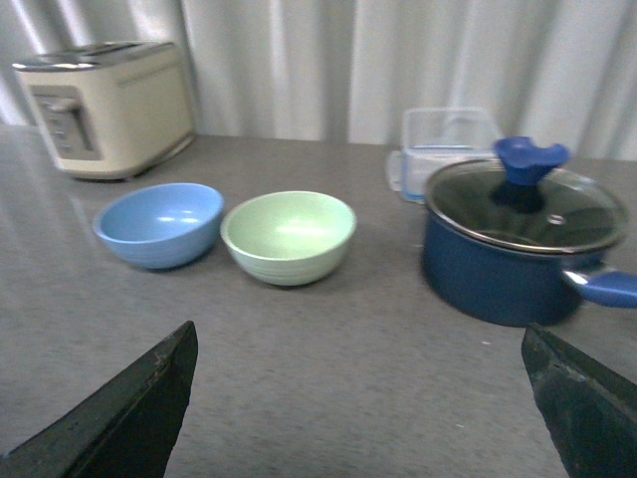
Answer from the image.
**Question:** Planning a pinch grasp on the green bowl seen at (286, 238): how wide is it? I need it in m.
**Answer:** 0.123 m

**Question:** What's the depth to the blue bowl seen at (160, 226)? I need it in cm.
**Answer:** 48.3 cm

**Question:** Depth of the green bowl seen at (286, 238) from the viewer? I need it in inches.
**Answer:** 17.9 in

